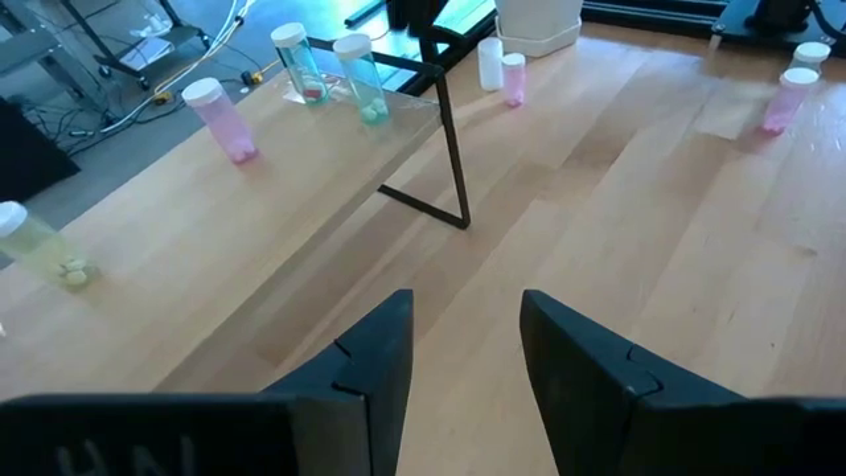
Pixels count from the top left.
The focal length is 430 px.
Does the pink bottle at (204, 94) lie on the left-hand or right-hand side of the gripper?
left
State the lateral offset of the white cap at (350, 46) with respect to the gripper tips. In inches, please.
left by 2.6
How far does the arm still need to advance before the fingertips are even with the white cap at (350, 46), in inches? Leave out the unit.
9.3
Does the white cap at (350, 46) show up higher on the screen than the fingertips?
yes
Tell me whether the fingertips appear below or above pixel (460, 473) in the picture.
above
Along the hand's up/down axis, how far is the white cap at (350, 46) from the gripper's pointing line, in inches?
up by 3.3
